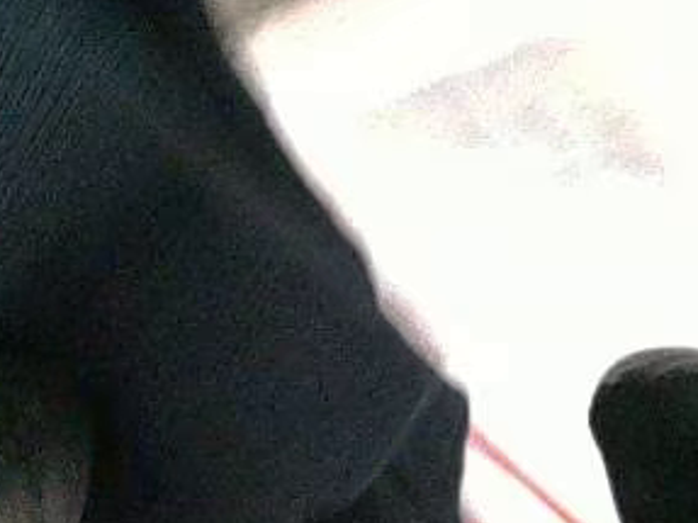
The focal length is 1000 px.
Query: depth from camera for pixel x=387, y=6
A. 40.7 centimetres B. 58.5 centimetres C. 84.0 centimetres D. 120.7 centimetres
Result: C
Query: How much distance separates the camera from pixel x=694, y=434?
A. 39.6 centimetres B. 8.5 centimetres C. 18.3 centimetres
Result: B
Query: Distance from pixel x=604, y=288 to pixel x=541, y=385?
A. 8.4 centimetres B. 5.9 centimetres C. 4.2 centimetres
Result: A
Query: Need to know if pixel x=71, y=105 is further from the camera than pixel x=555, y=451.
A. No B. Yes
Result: A
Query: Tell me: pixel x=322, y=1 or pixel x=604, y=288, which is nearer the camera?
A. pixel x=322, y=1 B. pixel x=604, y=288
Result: B
